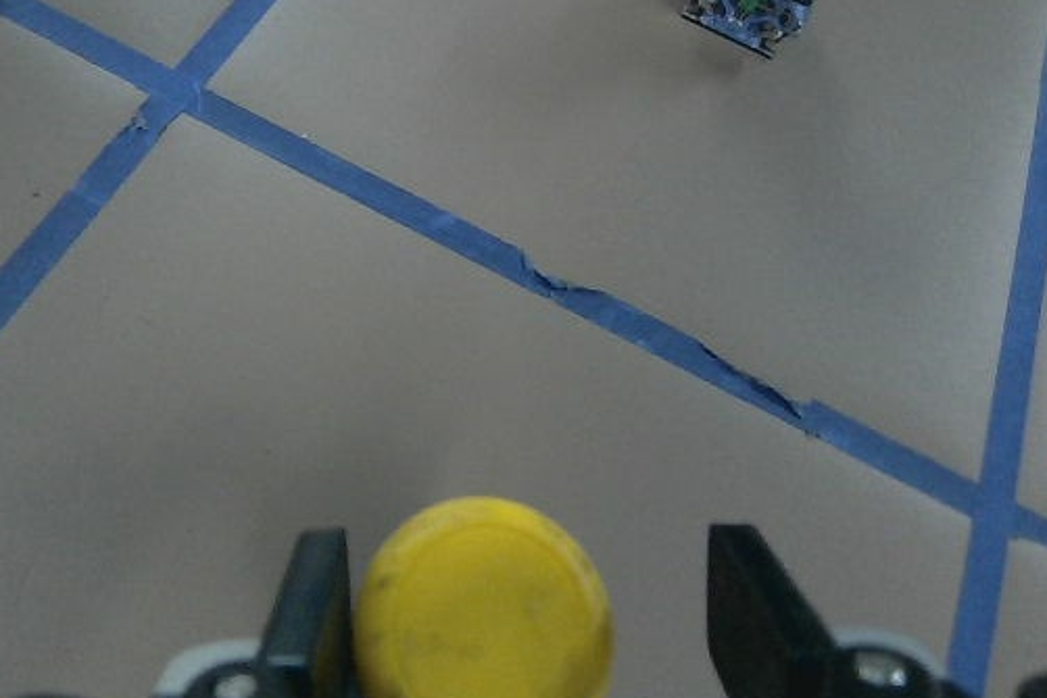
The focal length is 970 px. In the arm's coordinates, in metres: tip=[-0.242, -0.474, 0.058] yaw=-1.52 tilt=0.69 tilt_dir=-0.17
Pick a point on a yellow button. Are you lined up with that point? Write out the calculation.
Yellow button: pixel (480, 619)
Going straight down, the gripper lands at: (526, 578)
Offset right in the image ~ -0.011 m
Offset up in the image ~ -0.010 m
Image right, in the arm's axes = (cos(yaw), sin(yaw)) = (cos(-1.52), sin(-1.52)) = (0.051, -0.999)
Image up, in the arm's axes = (-sin(yaw), cos(yaw)) = (0.999, 0.051)
Move = offset right * image right + offset up * image up = -0.011 * (0.051, -0.999) + (-0.010) * (0.999, 0.051) = (-0.011, 0.010) m
Goal = tip + move = (-0.242, -0.474) + (-0.011, 0.010) = (-0.253, -0.464) m
Length of the move = sqrt((-0.011)**2 + 0.010**2) = 0.015 m
Lined up (within 0.02 m)? 0.015 < 0.02, so yes
